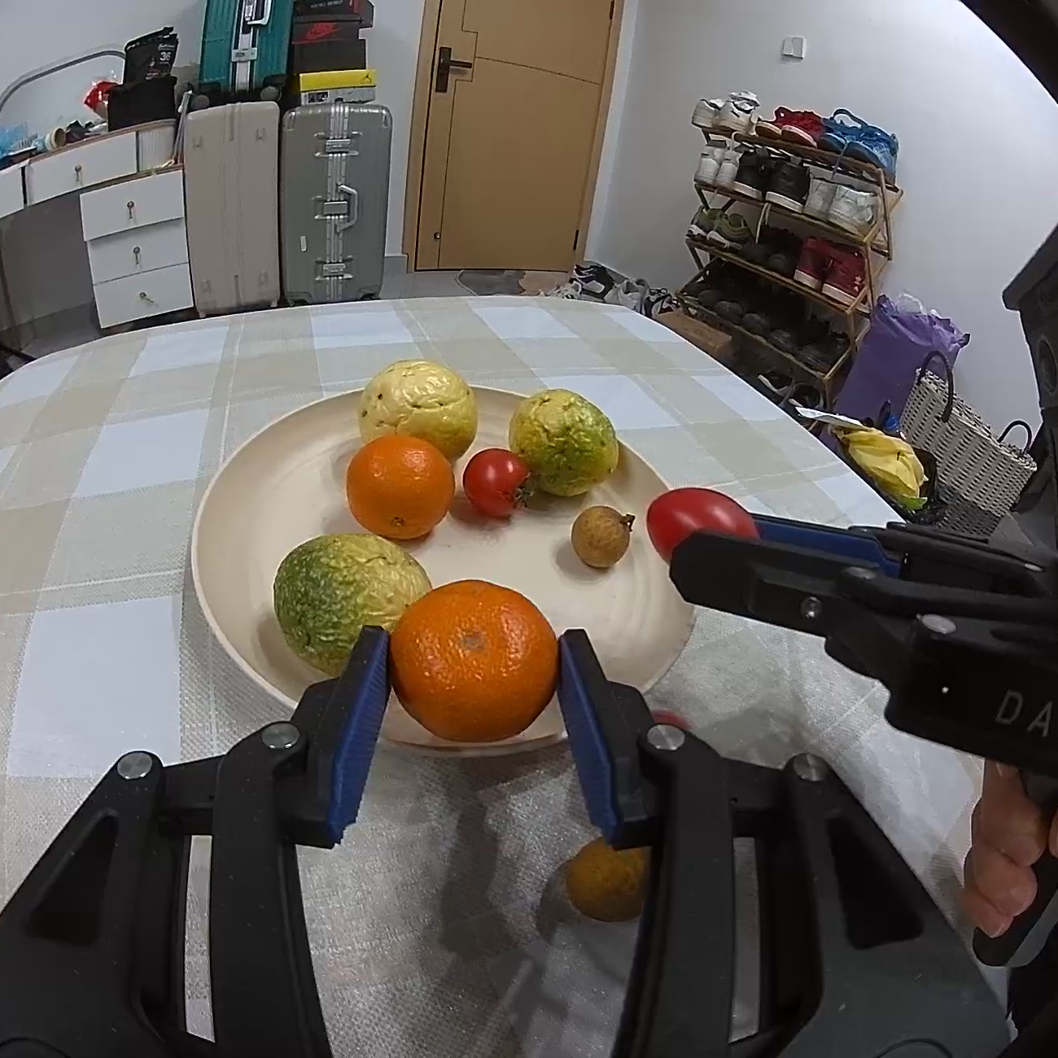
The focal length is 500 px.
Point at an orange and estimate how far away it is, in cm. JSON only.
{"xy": [474, 652], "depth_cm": 10.5}
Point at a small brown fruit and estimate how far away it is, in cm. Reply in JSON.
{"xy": [601, 531], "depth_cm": 18.9}
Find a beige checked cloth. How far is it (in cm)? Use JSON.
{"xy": [49, 519], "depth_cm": 18.6}
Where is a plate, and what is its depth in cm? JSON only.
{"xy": [280, 490], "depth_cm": 21.1}
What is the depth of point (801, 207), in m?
0.99
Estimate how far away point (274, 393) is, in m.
0.29
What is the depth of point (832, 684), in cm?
16.7
